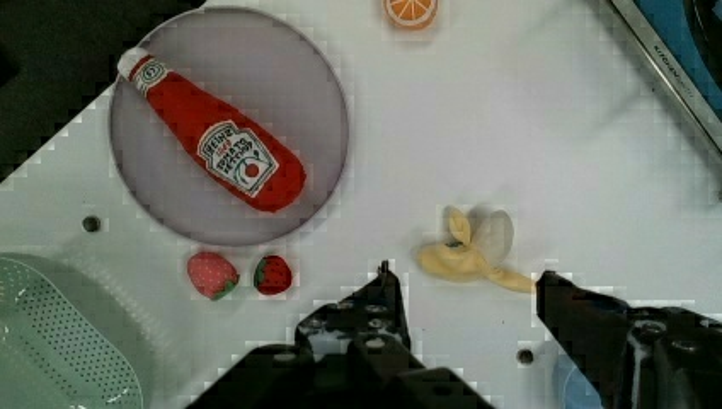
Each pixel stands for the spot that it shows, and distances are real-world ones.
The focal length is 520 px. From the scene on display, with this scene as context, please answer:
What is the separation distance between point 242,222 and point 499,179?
0.277 meters

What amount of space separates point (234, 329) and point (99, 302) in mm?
143

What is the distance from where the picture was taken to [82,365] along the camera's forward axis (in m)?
0.543

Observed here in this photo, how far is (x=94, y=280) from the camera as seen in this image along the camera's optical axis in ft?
1.815

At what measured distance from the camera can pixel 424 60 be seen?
1.864 ft

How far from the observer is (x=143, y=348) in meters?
0.553

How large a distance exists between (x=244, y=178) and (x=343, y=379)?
41.0 centimetres

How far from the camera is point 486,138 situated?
1.842ft

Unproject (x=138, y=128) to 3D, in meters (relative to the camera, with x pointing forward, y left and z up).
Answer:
(0.551, 0.240, 0.073)

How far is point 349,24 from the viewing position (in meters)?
0.566

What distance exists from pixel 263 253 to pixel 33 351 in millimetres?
256

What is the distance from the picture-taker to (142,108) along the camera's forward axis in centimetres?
54.8

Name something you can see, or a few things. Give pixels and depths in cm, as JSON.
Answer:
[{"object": "ketchup bottle", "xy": [212, 152], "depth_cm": 49.7}, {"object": "banana", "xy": [467, 253], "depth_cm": 54.7}]

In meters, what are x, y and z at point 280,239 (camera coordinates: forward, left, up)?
(0.561, 0.095, -0.043)

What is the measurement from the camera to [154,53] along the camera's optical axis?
1.763 feet
